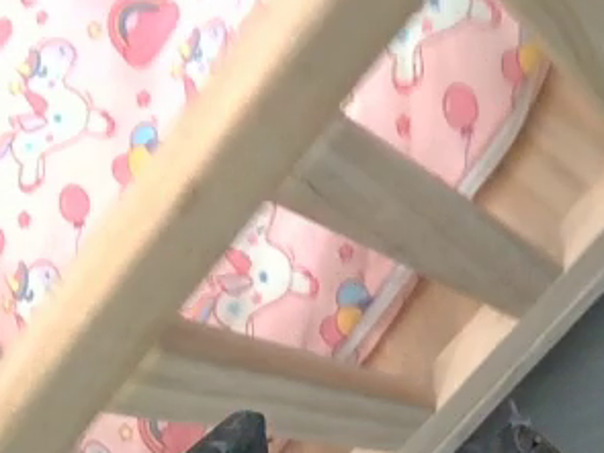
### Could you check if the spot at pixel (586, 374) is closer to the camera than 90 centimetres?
Yes

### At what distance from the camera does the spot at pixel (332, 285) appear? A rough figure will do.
The image puts the spot at pixel (332, 285) at a depth of 36 centimetres.

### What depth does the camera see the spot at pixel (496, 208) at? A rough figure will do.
The camera is separated from the spot at pixel (496, 208) by 36 centimetres.

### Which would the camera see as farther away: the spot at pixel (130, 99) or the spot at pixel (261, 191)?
Checking the spot at pixel (130, 99) against the spot at pixel (261, 191), the farther from the camera turns out to be the spot at pixel (130, 99).

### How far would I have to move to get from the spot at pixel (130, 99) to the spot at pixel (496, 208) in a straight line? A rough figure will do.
The estimated distance from the spot at pixel (496, 208) to the spot at pixel (130, 99) is 17 centimetres.

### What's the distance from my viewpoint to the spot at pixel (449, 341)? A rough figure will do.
The image puts the spot at pixel (449, 341) at a depth of 36 centimetres.

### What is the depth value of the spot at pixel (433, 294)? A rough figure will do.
The distance from the camera to the spot at pixel (433, 294) is 37 centimetres.

